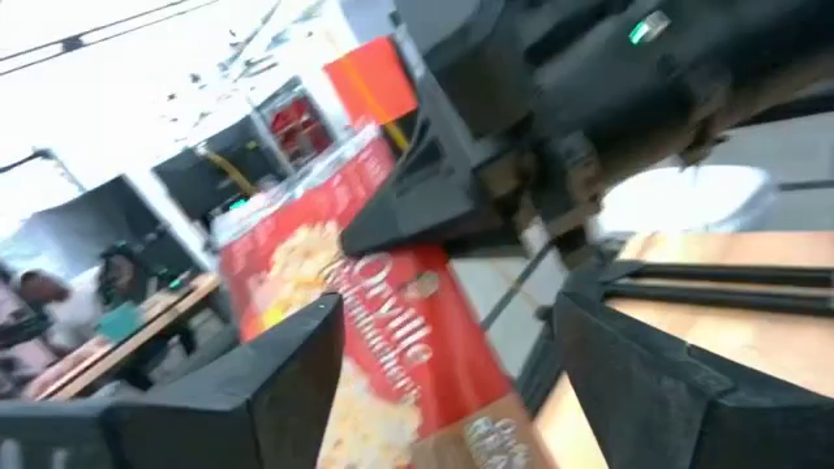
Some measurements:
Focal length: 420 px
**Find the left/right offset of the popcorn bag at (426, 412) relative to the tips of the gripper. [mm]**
left by 8mm

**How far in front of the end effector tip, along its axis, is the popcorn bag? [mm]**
~25mm

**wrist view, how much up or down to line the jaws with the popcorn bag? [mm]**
down by 55mm

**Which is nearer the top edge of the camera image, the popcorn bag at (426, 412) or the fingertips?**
the fingertips

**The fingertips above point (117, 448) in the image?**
yes

